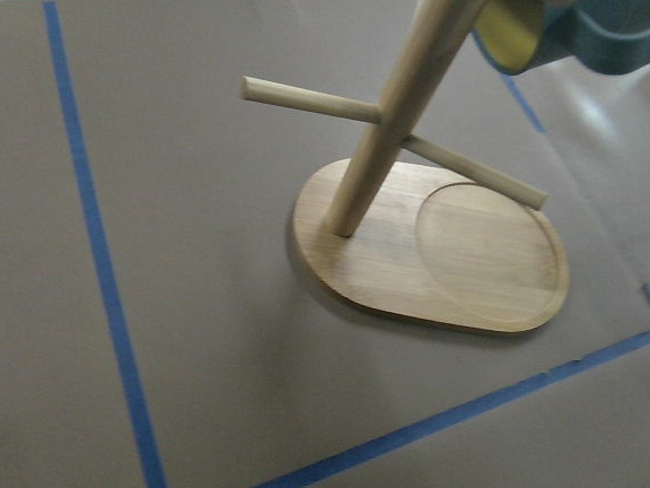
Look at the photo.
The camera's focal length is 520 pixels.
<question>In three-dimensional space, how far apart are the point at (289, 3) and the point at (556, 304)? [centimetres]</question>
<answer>35.8cm</answer>
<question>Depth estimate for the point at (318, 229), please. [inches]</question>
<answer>14.7in</answer>
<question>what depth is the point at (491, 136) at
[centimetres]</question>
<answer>47.9cm</answer>
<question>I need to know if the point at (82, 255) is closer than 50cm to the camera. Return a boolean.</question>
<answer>true</answer>
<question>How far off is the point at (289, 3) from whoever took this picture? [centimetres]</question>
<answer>49.6cm</answer>
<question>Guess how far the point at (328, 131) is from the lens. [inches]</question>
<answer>17.0in</answer>
